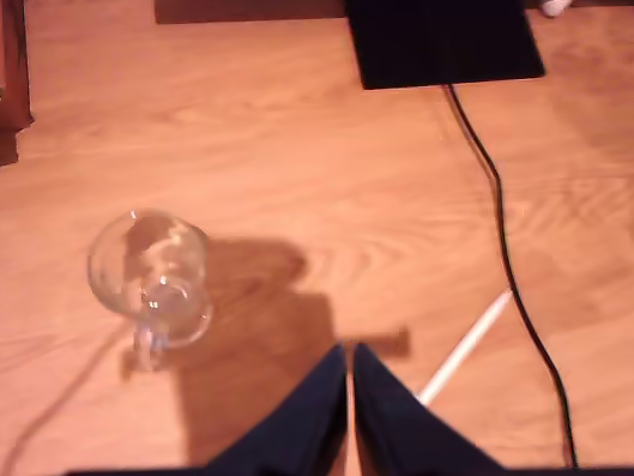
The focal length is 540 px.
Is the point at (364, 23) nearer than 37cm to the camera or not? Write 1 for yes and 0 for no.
0

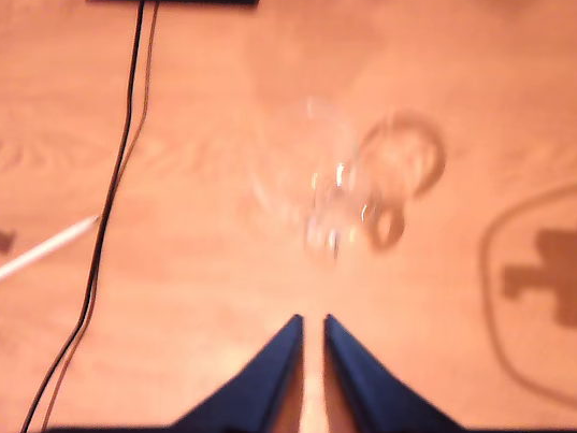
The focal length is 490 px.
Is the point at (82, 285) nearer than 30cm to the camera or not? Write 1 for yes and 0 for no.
0

